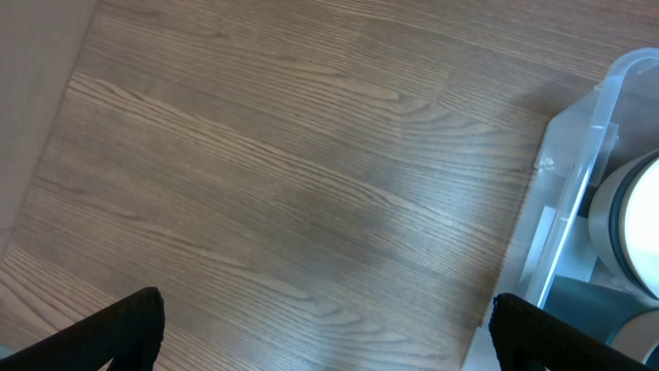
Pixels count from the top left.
How far forward is the container seen at [602, 133], measured from the fingertips along where the gripper points? Use a full sentence. The approach-axis offset between the TCP and the container seen at [602, 133] is 0.192 meters.
Which way, and how far, should the hand shift sideways to be centered on the container seen at [602, 133]? Use a full sentence. The TCP must translate sideways to align with the container seen at [602, 133], by 0.223 meters to the right.
